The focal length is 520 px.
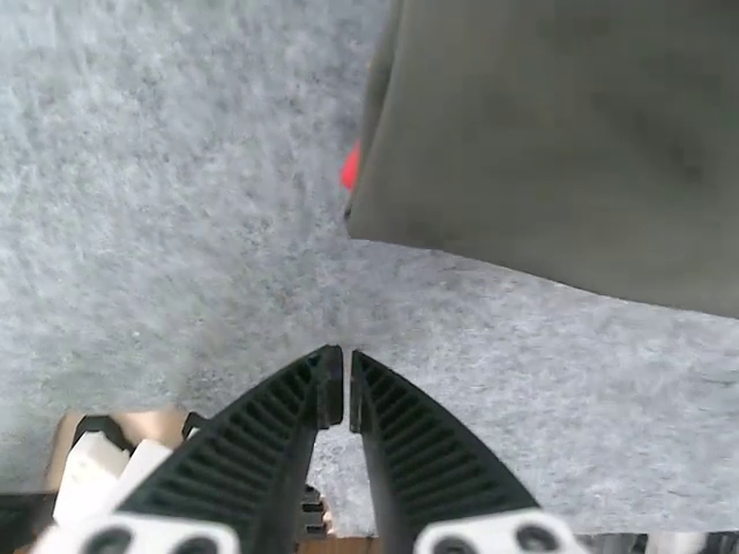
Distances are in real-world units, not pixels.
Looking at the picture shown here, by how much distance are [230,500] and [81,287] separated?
0.580ft

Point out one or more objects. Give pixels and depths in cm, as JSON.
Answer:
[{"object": "dark shirt", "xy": [565, 140], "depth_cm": 13.6}]

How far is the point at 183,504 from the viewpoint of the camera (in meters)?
0.080

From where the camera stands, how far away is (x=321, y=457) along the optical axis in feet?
0.862

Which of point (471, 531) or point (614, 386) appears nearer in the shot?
point (471, 531)

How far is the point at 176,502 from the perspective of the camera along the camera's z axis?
0.080 m

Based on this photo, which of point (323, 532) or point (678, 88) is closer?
point (678, 88)

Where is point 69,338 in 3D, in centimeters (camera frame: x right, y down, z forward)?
(-13.3, 3.0, 23.8)

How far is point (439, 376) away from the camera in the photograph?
237 millimetres

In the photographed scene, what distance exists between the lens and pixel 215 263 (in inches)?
8.53

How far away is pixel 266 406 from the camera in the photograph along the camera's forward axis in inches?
4.28

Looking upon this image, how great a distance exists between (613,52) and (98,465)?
0.876 ft

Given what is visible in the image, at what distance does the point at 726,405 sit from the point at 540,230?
0.167 m

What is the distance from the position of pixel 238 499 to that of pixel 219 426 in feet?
0.060

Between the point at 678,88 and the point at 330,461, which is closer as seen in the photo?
the point at 678,88

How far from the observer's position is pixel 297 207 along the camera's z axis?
8.02 inches

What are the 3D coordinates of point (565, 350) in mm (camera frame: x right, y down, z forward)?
(87, 34, 228)

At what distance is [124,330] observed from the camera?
0.769ft
